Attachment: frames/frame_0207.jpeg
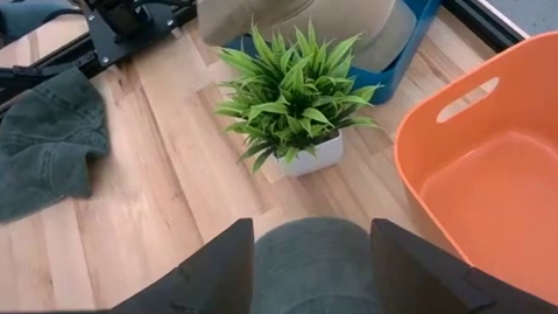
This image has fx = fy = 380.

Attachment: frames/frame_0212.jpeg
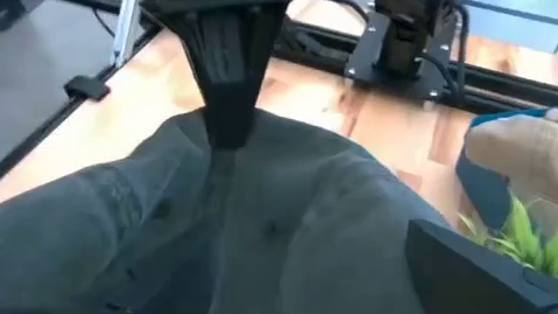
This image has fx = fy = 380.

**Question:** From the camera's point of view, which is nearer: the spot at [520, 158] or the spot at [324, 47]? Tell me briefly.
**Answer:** The spot at [520, 158], by the look of it.

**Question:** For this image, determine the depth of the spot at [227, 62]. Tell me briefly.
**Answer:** Maybe 16.8 cm.

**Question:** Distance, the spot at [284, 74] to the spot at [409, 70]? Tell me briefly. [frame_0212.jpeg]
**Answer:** About 16.6 cm.

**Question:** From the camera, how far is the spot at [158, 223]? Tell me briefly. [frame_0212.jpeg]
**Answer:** 15.0 cm.

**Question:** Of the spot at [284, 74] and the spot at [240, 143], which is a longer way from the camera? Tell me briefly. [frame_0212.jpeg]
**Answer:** Farther: the spot at [284, 74]

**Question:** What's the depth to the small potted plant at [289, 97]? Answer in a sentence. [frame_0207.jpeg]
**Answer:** It's 29.5 cm away.

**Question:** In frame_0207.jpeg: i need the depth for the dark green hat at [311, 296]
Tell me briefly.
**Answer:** Looks like 32.0 cm.

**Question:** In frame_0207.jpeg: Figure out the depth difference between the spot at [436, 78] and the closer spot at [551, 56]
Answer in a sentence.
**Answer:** My estimate is 13.0 cm.

